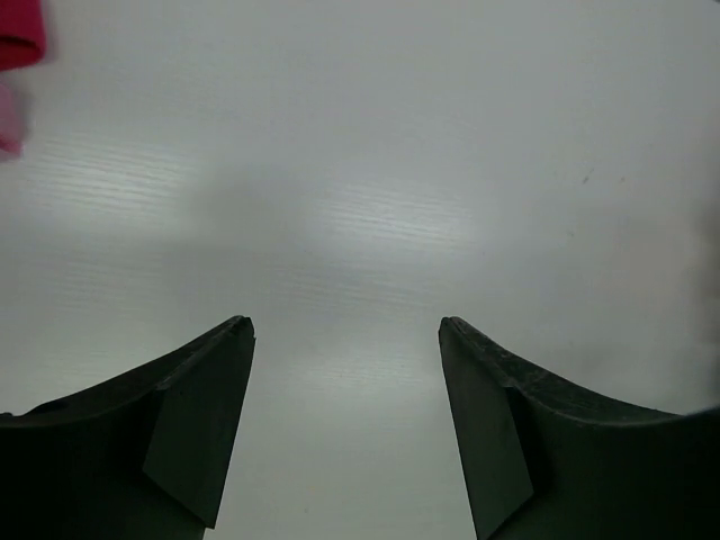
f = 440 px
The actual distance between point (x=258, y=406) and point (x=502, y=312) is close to 22.4 cm.
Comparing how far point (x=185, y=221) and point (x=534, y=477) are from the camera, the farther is point (x=185, y=221).
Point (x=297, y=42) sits 30.4 cm from the camera.
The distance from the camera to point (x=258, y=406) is 33.5 cm.
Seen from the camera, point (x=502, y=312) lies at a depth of 39.6 cm.
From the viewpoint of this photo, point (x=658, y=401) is 48.4 cm away.
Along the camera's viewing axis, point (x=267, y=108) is 30.4 cm out.
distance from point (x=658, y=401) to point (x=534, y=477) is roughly 52.4 cm
